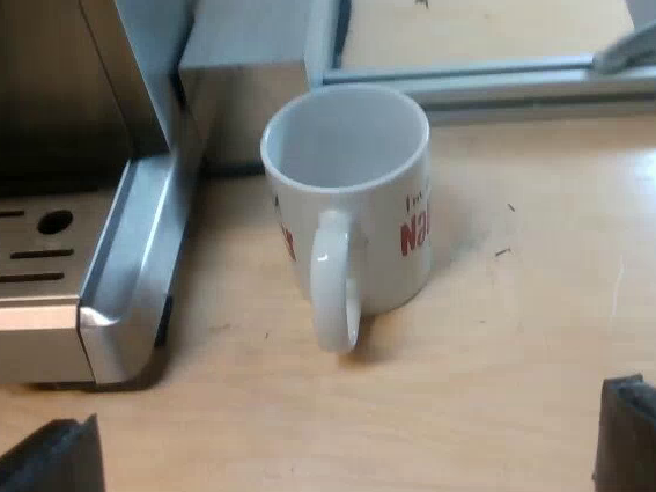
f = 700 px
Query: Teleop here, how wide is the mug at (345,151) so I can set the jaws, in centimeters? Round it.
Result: 7 cm
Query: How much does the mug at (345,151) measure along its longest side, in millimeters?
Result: 117 mm
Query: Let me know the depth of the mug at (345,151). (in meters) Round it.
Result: 0.38 m
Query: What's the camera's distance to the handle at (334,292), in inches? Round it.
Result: 12 in
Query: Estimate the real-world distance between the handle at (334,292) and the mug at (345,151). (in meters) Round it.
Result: 0.11 m
